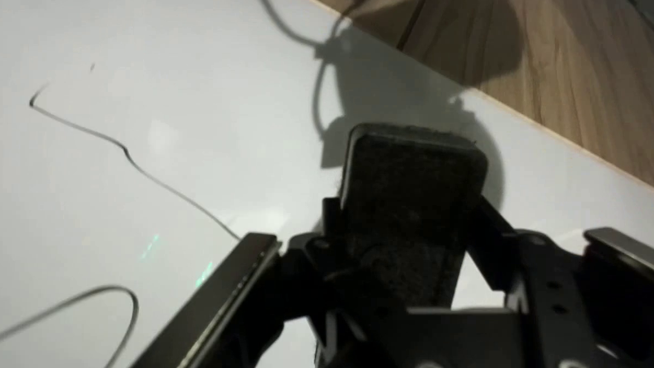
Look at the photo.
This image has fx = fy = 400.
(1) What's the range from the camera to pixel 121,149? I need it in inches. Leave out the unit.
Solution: 13.1
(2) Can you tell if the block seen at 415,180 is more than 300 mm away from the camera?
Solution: no
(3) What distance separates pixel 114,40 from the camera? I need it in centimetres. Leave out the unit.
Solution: 38.4
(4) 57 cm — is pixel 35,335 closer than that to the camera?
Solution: yes
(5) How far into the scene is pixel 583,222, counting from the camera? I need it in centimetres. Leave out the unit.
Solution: 51.8
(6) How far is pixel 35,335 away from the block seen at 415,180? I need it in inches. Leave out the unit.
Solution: 10.0
